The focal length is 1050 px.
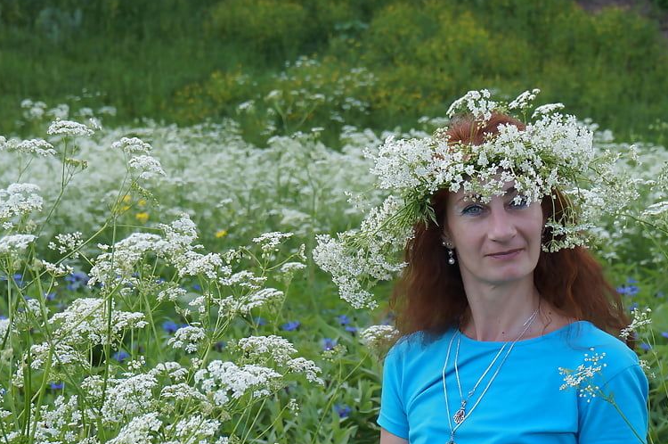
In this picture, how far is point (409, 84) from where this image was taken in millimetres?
12347

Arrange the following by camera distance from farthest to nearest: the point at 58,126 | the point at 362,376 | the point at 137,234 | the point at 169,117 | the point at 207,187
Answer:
the point at 169,117 → the point at 207,187 → the point at 362,376 → the point at 58,126 → the point at 137,234

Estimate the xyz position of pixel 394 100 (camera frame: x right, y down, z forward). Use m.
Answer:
(0.68, -1.37, 11.77)

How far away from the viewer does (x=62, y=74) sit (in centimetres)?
1274

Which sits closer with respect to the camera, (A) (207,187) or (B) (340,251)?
(B) (340,251)

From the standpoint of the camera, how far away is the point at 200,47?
13709mm

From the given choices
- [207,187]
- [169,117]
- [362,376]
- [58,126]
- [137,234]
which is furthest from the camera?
[169,117]

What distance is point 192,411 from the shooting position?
2549mm

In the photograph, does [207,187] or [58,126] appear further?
[207,187]

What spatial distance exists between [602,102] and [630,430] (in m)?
9.67

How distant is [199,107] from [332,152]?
3.34m

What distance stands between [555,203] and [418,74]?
9.73 m

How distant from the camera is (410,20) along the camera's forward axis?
14023 mm

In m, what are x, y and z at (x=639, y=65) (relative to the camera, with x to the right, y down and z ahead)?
(3.90, -1.99, 13.24)

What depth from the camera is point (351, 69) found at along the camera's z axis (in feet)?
41.1

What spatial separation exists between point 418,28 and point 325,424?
10298mm

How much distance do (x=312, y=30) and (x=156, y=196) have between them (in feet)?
25.8

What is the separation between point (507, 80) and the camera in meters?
12.4

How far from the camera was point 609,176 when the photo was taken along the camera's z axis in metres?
2.68

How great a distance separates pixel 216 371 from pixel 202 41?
12115 millimetres

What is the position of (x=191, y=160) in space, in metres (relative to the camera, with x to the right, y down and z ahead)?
(-1.10, -0.48, 8.11)

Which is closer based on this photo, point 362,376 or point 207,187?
point 362,376

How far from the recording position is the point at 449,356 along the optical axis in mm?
2871
